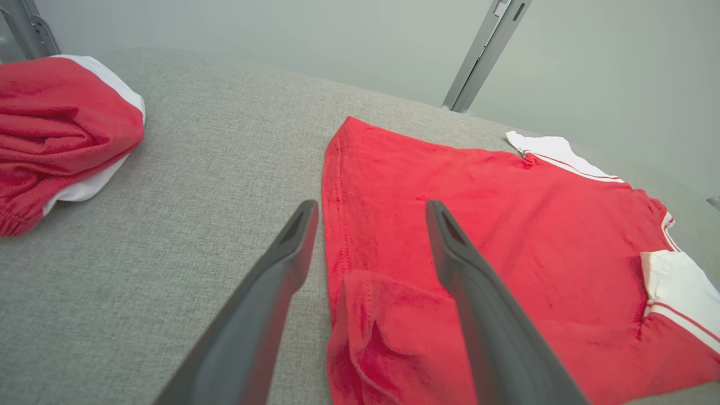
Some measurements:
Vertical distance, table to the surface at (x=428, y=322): 20 mm.
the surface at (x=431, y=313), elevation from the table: 20 mm.
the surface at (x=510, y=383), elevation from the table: 125 mm.
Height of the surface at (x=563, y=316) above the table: 0 mm.
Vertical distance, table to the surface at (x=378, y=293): 31 mm.
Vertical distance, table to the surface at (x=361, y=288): 34 mm.
